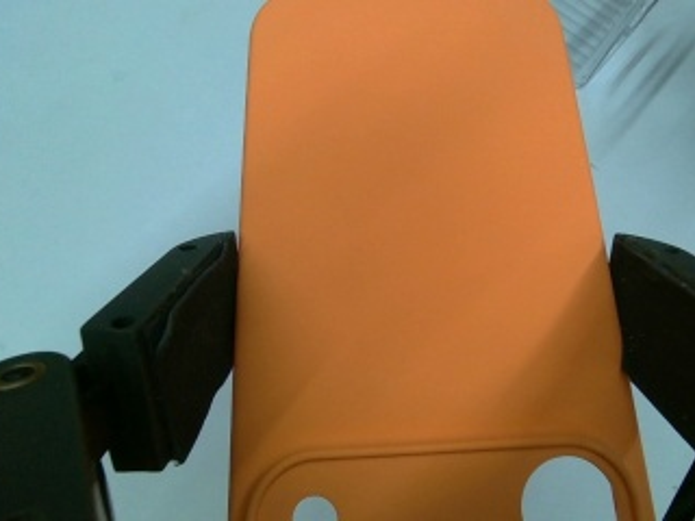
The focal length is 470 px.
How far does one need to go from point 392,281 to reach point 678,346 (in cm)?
5.0

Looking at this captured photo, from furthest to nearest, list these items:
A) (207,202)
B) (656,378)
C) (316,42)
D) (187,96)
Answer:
(187,96) → (207,202) → (316,42) → (656,378)

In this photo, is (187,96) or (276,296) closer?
(276,296)

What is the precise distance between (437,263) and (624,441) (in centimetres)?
4.6

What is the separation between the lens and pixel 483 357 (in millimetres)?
85

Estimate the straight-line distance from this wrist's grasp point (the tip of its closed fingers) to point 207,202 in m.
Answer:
0.17

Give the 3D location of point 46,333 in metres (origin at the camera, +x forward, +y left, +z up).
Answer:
(0.226, 0.135, -0.033)

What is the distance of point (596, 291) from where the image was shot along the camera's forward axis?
0.09 meters

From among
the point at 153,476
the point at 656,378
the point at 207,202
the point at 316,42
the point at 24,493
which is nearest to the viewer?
the point at 24,493

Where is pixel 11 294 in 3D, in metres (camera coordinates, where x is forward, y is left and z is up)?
(0.232, 0.154, -0.016)

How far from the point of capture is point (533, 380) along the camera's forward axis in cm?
8.3

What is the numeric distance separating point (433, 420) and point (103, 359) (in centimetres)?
5.3

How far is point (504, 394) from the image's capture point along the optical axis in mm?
83

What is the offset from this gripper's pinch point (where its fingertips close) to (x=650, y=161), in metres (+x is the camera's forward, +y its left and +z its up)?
(0.152, -0.159, 0.061)

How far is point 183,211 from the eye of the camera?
0.25 meters

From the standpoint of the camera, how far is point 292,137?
10.0cm

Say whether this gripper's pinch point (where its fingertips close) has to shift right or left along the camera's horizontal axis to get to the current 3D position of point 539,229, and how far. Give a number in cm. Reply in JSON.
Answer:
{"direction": "right", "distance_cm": 1.7}

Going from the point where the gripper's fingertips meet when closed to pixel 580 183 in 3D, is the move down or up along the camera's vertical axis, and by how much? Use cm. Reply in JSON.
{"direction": "up", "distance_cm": 1.8}

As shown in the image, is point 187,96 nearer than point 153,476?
No

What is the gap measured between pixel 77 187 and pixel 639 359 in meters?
0.26

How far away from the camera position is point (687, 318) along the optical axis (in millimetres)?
69

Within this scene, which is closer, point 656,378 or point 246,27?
point 656,378

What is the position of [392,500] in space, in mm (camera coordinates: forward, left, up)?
(81, -8, -41)

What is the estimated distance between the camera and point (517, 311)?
0.09m

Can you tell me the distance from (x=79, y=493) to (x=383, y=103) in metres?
0.08

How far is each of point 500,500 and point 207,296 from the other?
6.2cm

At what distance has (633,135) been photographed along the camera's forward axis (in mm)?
268
